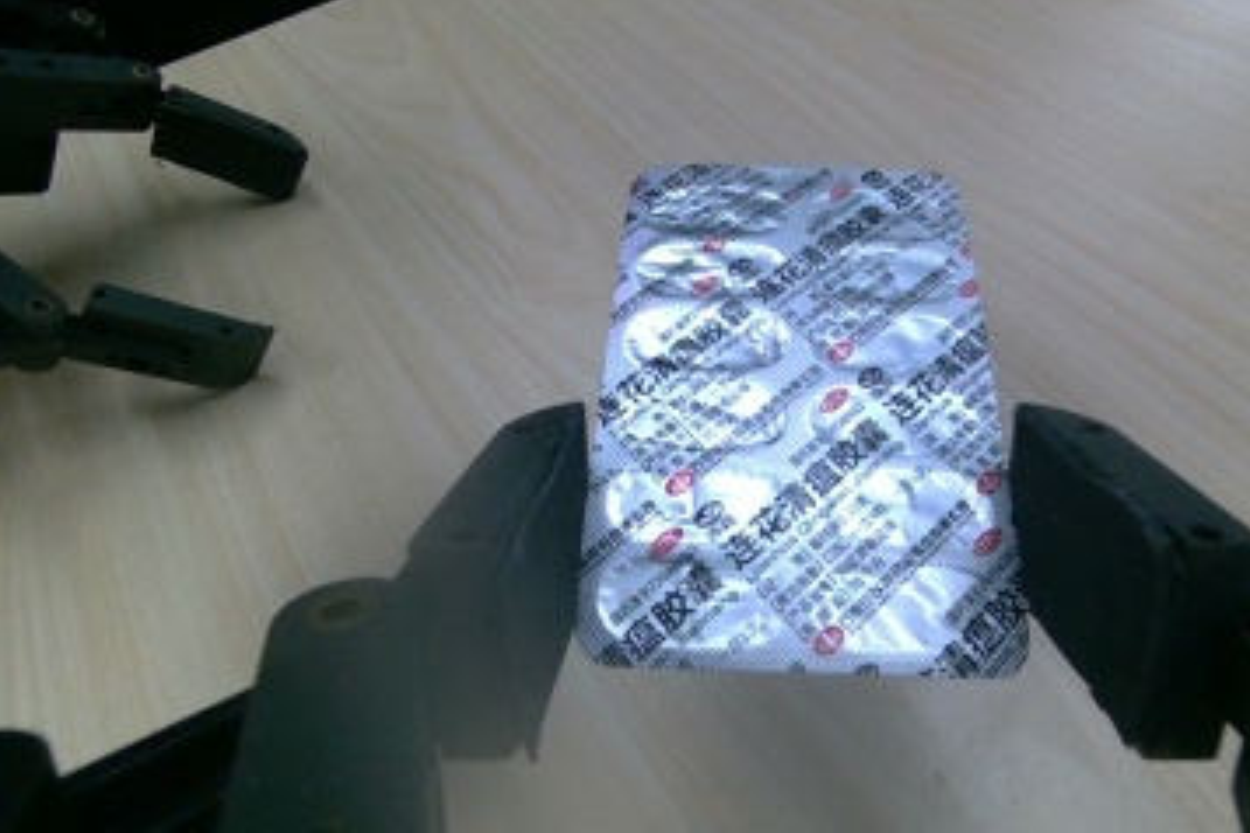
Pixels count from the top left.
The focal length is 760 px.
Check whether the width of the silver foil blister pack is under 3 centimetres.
no
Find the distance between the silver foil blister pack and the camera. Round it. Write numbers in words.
nine centimetres
